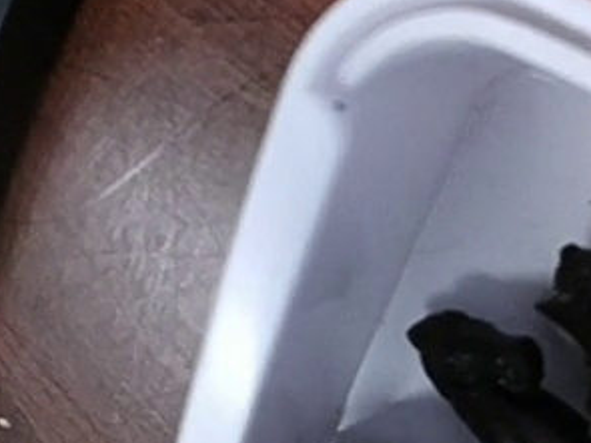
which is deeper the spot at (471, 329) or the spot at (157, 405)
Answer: The spot at (157, 405) sits farther back.
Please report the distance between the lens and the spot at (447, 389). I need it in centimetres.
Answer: The depth is 7.5 centimeters.
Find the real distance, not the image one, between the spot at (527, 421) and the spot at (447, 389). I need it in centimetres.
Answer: Best guess: 1.0 centimeters.
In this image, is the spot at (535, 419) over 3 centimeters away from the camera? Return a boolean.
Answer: True
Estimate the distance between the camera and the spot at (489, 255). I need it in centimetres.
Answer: It's roughly 7.7 centimeters from the lens.
